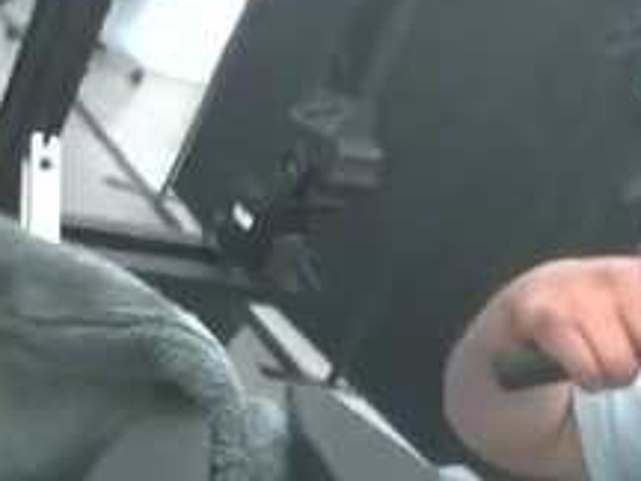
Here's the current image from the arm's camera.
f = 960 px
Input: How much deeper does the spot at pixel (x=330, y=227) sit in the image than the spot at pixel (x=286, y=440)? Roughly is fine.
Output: 69cm
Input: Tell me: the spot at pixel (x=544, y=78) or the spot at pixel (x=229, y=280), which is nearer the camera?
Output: the spot at pixel (x=229, y=280)
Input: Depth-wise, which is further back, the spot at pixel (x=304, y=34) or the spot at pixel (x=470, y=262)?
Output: the spot at pixel (x=304, y=34)
